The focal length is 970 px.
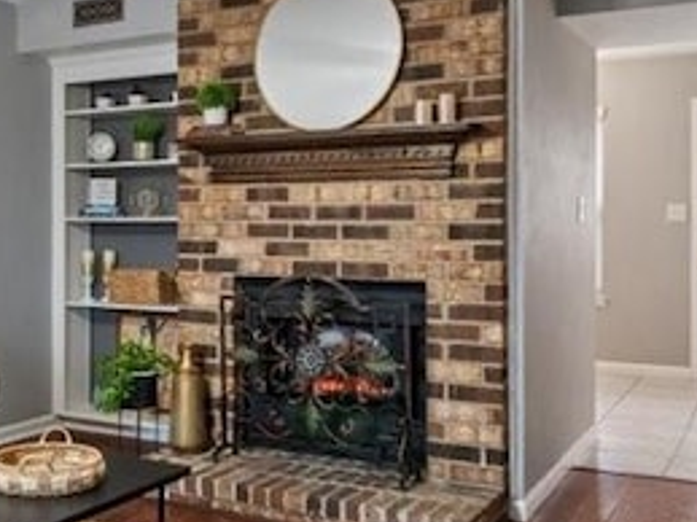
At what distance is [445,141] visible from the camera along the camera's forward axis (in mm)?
4036

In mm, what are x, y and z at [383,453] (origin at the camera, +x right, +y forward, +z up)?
(129, 4246, -816)

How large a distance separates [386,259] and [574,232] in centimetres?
121

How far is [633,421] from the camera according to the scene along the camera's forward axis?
6156 millimetres

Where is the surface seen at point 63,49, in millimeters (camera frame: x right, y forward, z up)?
(-1579, 5139, 1173)

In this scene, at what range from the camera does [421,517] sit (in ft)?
12.2

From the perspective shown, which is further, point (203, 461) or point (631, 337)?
point (631, 337)

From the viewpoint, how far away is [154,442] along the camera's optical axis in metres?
5.16

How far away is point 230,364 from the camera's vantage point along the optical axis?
14.7ft

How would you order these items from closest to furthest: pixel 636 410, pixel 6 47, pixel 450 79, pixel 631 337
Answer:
pixel 450 79 < pixel 6 47 < pixel 636 410 < pixel 631 337

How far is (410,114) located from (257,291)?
1056mm

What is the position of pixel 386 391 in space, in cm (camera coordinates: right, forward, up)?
(14, 420, -55)

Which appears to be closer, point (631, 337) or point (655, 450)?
point (655, 450)

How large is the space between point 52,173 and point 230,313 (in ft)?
5.48

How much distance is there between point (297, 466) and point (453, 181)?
1389mm

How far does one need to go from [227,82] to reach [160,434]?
1996 millimetres

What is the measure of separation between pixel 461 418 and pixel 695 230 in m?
4.17

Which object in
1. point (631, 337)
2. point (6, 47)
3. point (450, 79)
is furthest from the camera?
point (631, 337)

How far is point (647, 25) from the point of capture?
4891 millimetres

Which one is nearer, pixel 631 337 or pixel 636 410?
pixel 636 410

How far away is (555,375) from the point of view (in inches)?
184

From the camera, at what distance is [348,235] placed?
426 cm

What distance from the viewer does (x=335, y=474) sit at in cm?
416
